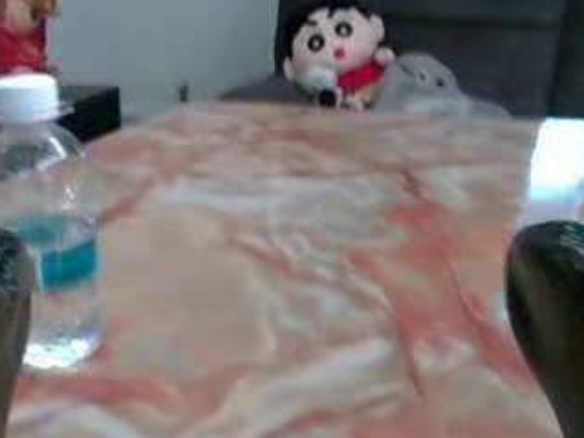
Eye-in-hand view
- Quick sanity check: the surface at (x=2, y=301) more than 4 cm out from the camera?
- Yes
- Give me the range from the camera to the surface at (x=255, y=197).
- 60.8 cm
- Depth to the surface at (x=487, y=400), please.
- 33.7 cm
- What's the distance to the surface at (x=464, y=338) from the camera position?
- 39.0 cm
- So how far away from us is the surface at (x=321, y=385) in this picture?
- 34.1 cm
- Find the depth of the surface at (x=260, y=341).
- 37.7 cm
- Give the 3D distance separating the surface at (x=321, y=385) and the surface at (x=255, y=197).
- 28.6 cm
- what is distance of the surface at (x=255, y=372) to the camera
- 34.8 cm
